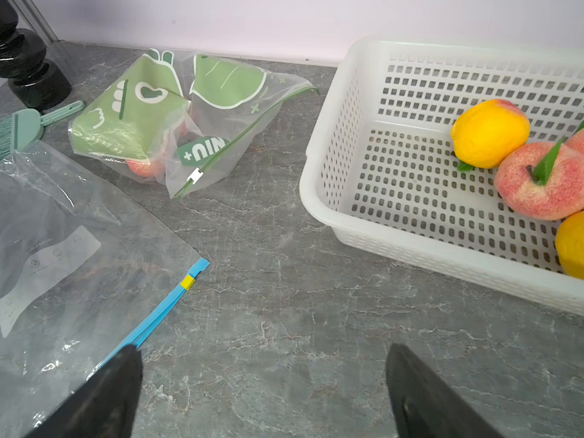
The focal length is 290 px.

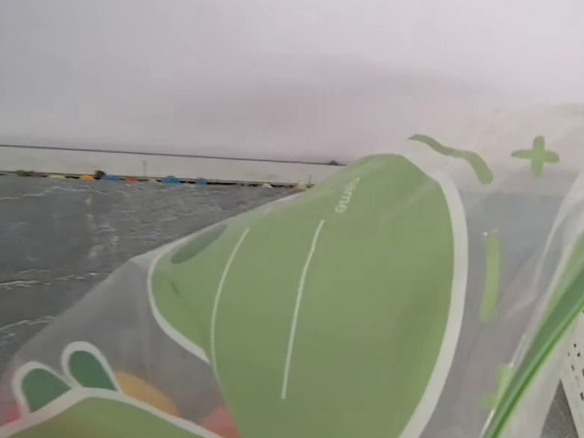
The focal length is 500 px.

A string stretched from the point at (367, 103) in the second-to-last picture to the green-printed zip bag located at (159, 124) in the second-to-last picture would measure 28.3cm.
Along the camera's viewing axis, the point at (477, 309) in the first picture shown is 30.6cm out.
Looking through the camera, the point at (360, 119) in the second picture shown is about 41.0cm away.
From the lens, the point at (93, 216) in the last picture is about 37.0cm away.
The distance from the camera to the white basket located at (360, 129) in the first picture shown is 40.3cm.
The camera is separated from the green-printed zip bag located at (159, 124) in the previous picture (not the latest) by 35.5cm.
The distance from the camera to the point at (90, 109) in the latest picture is 40.5cm.
